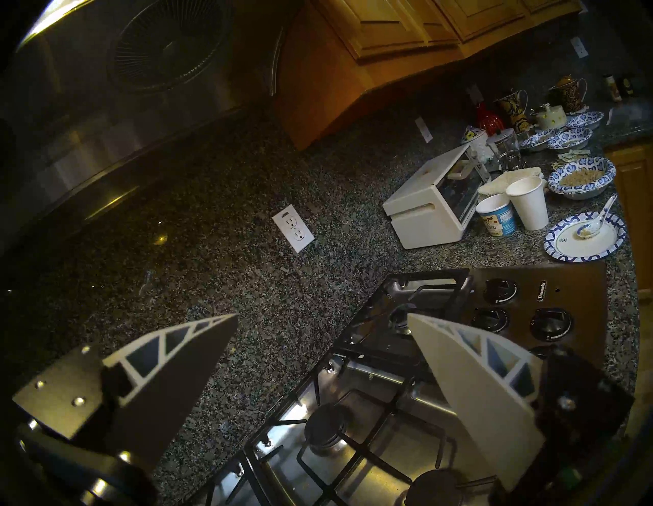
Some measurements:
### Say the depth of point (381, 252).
807 millimeters

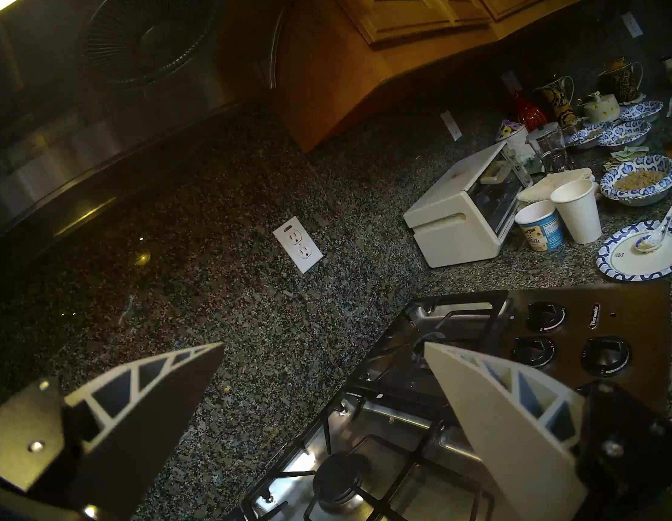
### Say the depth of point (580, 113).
1117 millimeters

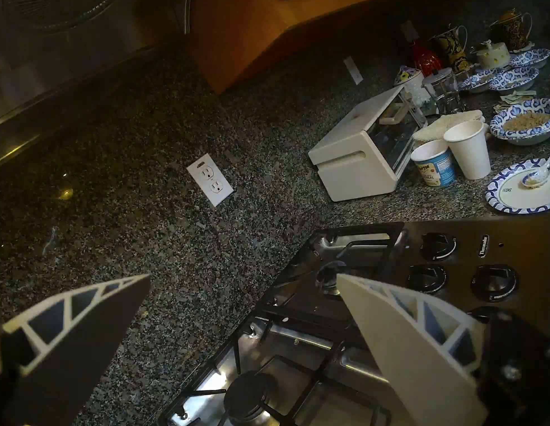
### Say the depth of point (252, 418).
379 millimeters

